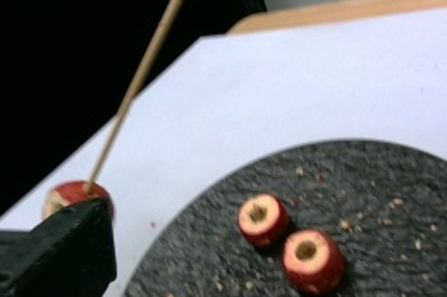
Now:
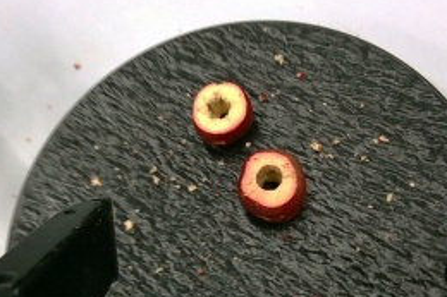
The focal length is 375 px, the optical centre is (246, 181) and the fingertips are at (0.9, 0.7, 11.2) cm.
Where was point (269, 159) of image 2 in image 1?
[302, 237]
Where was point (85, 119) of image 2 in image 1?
[160, 253]
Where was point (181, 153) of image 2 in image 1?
[237, 261]
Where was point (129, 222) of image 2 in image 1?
out of view
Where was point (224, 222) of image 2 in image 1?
out of view
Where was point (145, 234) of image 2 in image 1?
out of view
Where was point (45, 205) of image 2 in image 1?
out of view
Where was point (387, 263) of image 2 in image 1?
out of view
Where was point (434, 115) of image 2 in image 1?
[432, 171]
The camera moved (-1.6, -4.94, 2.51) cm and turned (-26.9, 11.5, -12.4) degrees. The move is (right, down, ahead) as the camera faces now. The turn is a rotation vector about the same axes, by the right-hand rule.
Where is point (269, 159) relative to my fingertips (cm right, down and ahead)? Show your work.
Match in image 1: (302, 237)
Lens distortion: small
With the camera's turn undone = (302, 237) rotated by (26.9, -11.5, 12.4) degrees = (232, 60)
Disparity in y = 60 - 159 = -99 px
Pixels from centre = 60 - 181 = -121 px
Depth = (focal length * move down - pixels from centre * move ahead) / disparity = (375 * (-4.94) - (-121) * 2.51) / (-99) = (-1852.5 - (-303.71)) / (-99) = -1548.79 / (-99) = 15.6 cm
Right of the camera = (x - centre x) * depth / focal length = (269 - 246) * 15.6 / 375 = 1.0 cm
Down from the camera = (y - centre y) * depth / focal length = (159 - 181) * 15.6 / 375 = -0.9 cm
Offset = (right, down, depth) - fingertips = (1.0, -0.9, 15.6) - (0.9, 0.7, 11.2) = (0.1, -1.6, 4.4) cm
Would the fingertips close on that exact spot? no
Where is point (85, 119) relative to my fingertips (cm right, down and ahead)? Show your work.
Match in image 1: (160, 253)
Lens distortion: small
With the camera's turn undone = (160, 253) rotated by (26.9, -11.5, 12.4) degrees = (76, 41)
Disparity in y = 41 - 119 = -78 px
Pixels from centre = 41 - 181 = -140 px
Depth = (focal length * move down - pixels from centre * move ahead) / disparity = (375 * (-4.94) - (-140) * 2.51) / (-78) = (-1852.5 - (-351.4)) / (-78) = -1501.1 / (-78) = 19.2 cm
Right of the camera = (x - centre x) * depth / focal length = (85 - 246) * 19.2 / 375 = -8.2 cm
Down from the camera = (y - centre y) * depth / focal length = (119 - 181) * 19.2 / 375 = -3.2 cm
Offset = (right, down, depth) - fingertips = (-8.2, -3.2, 19.2) - (0.9, 0.7, 11.2) = (-9.1, -3.9, 8.0) cm
Would the fingertips close on that exact spot? no
